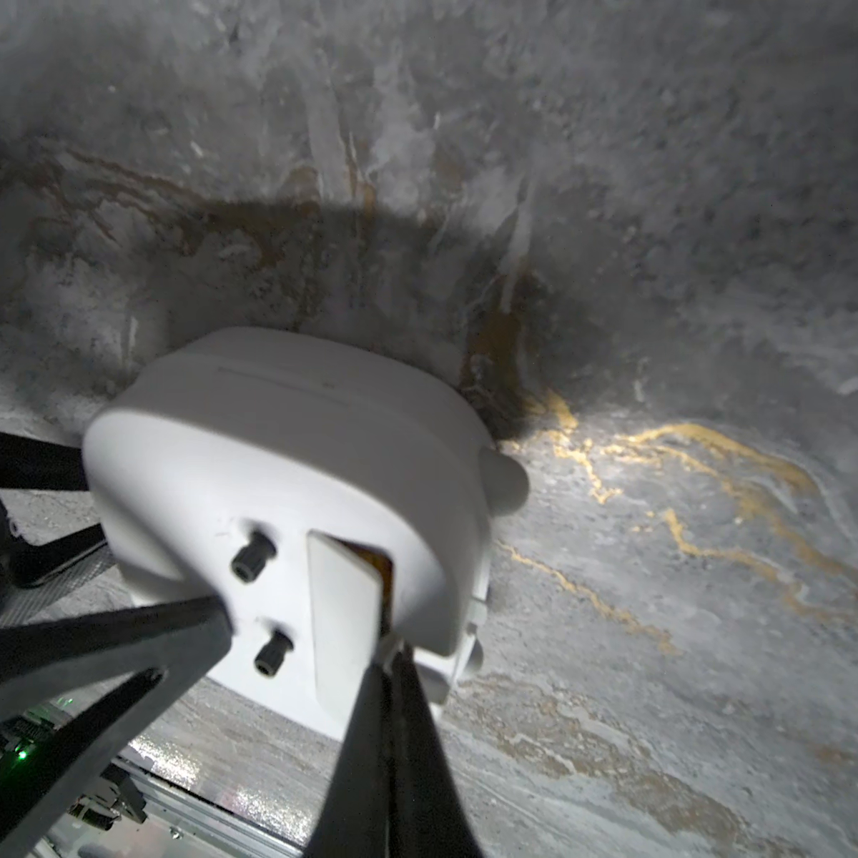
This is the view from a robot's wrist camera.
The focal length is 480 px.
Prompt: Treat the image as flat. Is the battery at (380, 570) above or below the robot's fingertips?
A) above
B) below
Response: A

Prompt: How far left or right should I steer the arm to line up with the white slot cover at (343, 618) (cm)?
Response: Left: 1.1 cm.

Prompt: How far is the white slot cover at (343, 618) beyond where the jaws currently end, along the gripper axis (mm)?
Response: 7 mm.

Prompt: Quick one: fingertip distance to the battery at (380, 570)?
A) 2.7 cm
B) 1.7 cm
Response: A

